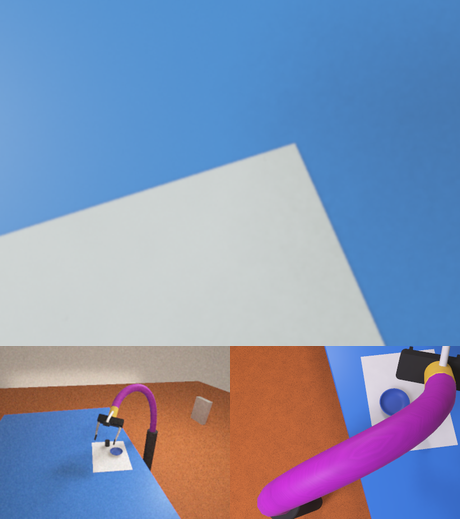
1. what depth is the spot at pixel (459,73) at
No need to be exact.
30 cm
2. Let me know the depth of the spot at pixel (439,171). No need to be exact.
28 cm
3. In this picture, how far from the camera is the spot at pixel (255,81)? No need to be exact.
29 cm
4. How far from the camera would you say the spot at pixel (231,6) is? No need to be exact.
31 cm
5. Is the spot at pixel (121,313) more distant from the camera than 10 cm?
yes
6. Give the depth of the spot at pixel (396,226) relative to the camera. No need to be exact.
27 cm
